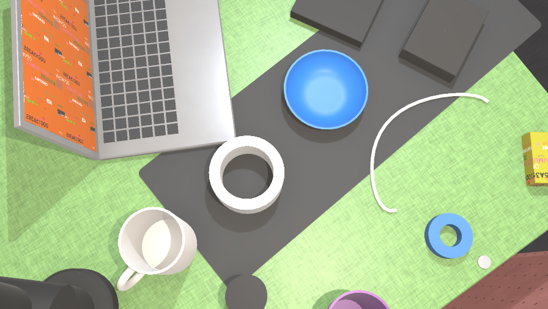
<question>Range to the mug at [155, 245]?</question>
<answer>Judging by eye, the mug at [155, 245] is 73.5 cm from the camera.</answer>
<question>Measure the mug at [155, 245] to the box at [443, 37], straight line.</question>
<answer>The real-world distance between the mug at [155, 245] and the box at [443, 37] is approximately 53.7 cm.</answer>
<question>More than 50 cm between the camera and the box at [443, 37]? (Y/N)</question>
<answer>Y</answer>
